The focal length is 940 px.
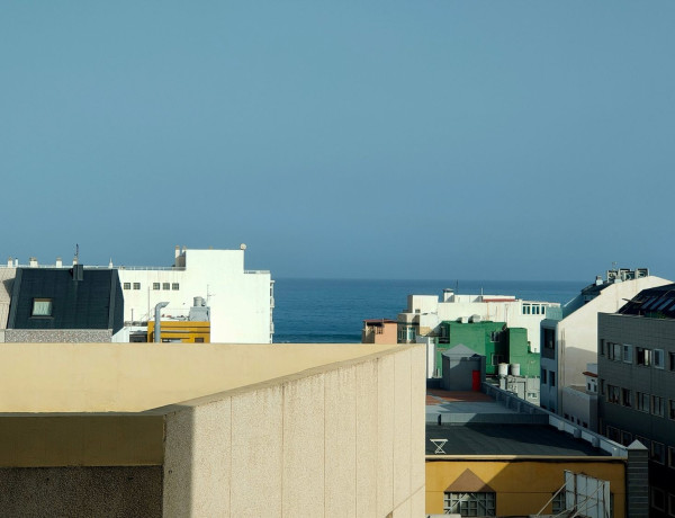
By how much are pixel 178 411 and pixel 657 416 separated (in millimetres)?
41463

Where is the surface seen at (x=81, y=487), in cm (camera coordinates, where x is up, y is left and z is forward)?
(-163, 183, 673)

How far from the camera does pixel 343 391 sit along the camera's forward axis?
10.6m

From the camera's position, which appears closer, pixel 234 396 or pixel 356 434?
pixel 234 396

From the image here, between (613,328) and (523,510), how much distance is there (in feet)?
75.9

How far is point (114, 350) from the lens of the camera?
13.6 meters

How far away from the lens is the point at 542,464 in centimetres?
2953

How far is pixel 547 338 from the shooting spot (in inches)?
2539

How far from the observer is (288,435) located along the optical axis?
9.23 m

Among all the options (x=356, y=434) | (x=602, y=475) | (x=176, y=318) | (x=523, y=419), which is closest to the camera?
(x=356, y=434)

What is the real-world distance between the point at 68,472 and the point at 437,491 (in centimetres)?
2417

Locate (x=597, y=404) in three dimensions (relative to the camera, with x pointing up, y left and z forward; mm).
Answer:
(-8063, -14414, 52031)

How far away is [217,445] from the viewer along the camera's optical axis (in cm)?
778

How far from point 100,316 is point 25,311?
4301 millimetres

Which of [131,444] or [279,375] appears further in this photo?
[279,375]

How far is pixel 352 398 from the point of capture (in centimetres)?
1094

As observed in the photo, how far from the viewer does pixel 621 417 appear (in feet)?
160

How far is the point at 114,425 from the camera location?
22.1ft

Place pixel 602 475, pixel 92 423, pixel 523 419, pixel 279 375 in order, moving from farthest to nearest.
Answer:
pixel 523 419
pixel 602 475
pixel 279 375
pixel 92 423

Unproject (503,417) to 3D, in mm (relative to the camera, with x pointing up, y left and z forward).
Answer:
(-6520, -6845, 38781)

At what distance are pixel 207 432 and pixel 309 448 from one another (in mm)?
2359

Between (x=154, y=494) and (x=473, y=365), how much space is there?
45136 millimetres

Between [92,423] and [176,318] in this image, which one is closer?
[92,423]
